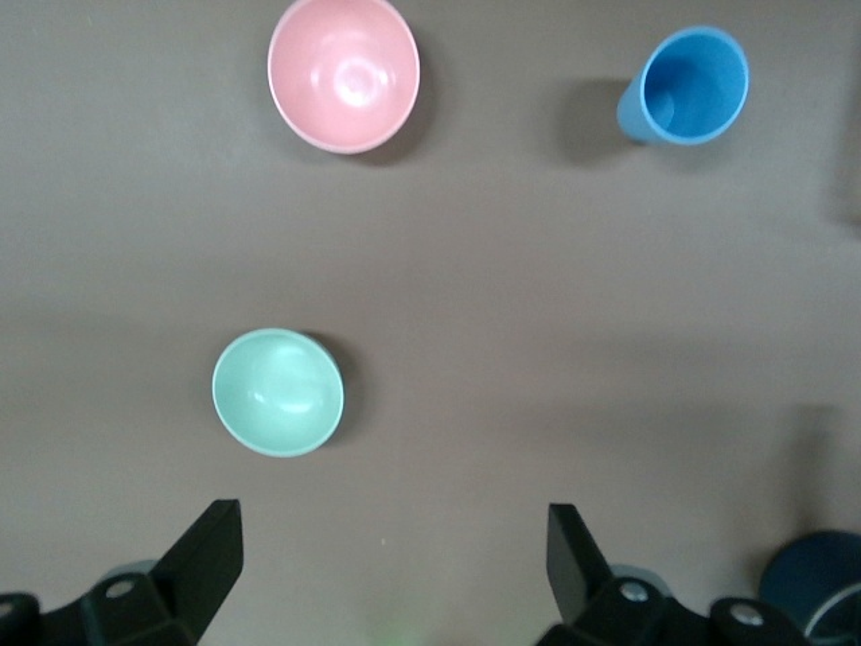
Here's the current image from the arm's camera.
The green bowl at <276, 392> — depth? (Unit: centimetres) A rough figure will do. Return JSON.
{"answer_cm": 58}
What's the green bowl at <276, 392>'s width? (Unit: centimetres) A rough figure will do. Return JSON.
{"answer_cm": 13}
